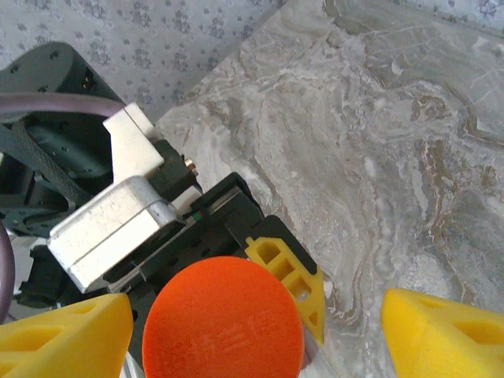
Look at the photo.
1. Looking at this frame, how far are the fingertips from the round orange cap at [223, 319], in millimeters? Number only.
11
